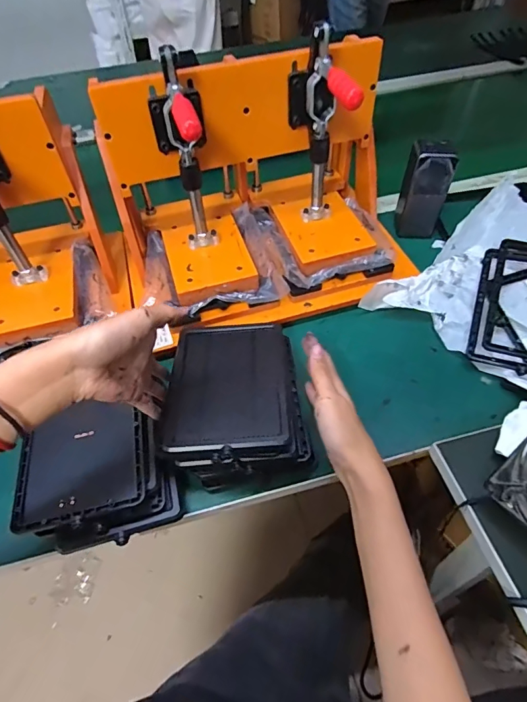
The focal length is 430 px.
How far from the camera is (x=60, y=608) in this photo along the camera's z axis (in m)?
1.05

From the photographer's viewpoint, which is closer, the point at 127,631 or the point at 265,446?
the point at 265,446

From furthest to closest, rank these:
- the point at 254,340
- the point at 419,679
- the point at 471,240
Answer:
the point at 471,240 > the point at 254,340 > the point at 419,679

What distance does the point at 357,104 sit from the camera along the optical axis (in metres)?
0.41

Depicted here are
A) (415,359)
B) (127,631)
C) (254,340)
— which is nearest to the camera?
(254,340)

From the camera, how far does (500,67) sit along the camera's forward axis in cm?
105.1

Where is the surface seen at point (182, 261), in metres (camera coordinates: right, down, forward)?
(-0.106, -0.117, 0.563)

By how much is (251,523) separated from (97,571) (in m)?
0.40

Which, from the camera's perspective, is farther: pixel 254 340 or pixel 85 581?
pixel 85 581

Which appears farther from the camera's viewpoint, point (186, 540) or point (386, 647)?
point (186, 540)

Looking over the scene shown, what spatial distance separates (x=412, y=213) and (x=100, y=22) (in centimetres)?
226.3

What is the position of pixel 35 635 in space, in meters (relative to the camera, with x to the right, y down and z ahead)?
(-0.537, 0.669, 1.021)

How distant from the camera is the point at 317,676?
0.51m

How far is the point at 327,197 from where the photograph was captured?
63.2 cm

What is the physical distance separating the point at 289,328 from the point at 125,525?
0.28 m

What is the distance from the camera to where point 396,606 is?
0.32 meters

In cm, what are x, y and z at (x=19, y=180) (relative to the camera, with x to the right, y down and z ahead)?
(-27.6, -19.2, 49.0)

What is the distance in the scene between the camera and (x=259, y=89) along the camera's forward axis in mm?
490

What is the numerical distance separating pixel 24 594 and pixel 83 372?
1.05 meters

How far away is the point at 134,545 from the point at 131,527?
812 mm

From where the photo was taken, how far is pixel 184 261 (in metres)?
0.56

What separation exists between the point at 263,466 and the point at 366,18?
83.17 inches

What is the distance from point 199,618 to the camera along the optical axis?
101.1 cm
